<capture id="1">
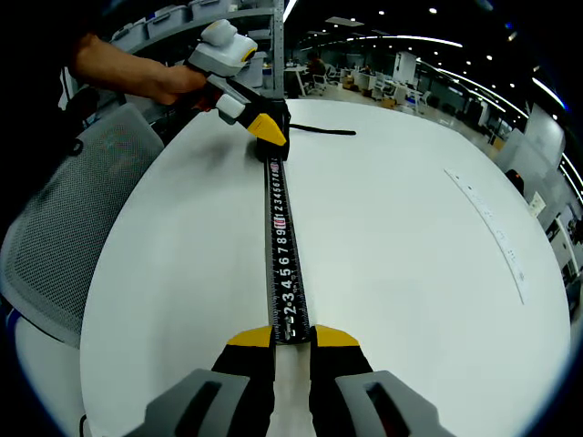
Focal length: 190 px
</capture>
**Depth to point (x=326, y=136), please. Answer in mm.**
It's about 327mm away.

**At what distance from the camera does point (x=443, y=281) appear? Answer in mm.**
Maybe 150mm.

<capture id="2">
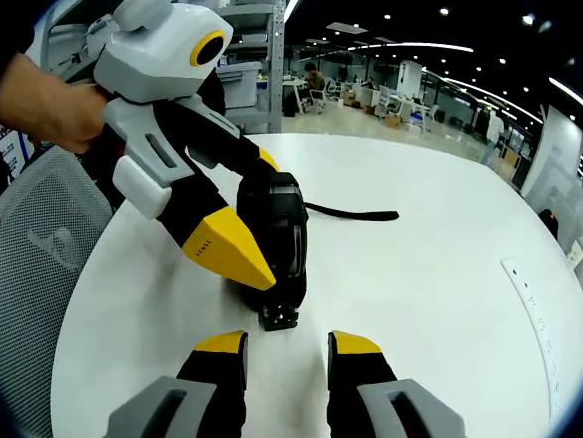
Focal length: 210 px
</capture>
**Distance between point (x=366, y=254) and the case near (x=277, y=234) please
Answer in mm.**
About 128mm.

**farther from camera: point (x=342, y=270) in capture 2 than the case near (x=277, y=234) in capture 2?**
Yes

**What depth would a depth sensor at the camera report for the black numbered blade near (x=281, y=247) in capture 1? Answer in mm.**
Approximately 153mm.

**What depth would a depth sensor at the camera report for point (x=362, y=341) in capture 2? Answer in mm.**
Somewhere near 88mm.

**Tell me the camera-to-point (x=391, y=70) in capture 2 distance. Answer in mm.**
Estimated at 4290mm.

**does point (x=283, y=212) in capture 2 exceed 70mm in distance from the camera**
Yes

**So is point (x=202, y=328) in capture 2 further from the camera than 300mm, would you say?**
No

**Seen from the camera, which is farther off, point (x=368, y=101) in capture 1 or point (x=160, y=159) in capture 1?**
Point (x=368, y=101) in capture 1 sits farther back.

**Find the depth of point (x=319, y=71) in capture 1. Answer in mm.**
That's 3435mm.

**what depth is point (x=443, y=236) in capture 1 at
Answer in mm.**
187mm or so.

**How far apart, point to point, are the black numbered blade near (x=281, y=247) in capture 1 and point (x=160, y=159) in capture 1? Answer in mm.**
~337mm

